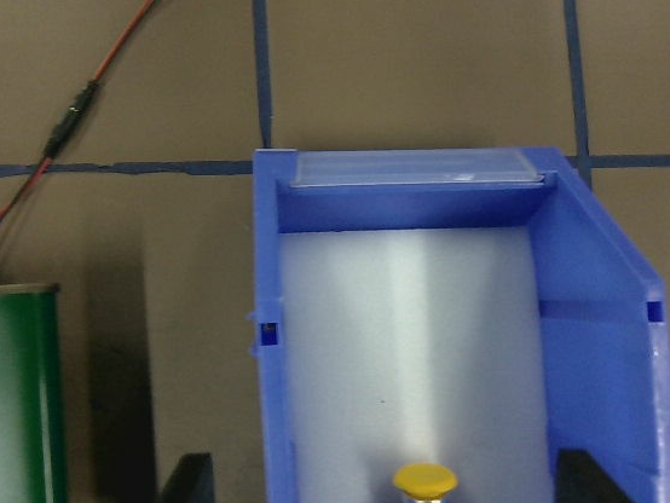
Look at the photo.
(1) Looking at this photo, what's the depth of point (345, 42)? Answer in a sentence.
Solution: It's about 16.4 inches away.
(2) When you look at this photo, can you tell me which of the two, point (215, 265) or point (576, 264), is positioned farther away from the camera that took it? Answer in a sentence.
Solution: Point (215, 265) lies farther out.
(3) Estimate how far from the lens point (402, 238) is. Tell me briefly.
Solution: Around 15.0 inches.
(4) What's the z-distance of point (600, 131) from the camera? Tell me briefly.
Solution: Roughly 17.0 inches.
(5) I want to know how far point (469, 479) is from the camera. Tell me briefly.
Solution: Roughly 14.5 inches.
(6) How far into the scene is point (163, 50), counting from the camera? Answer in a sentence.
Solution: Point (163, 50) sits about 15.8 inches away.
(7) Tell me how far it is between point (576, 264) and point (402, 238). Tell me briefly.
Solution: roughly 4.3 inches
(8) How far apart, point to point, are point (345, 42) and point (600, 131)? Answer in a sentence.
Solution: I get 8.1 inches.
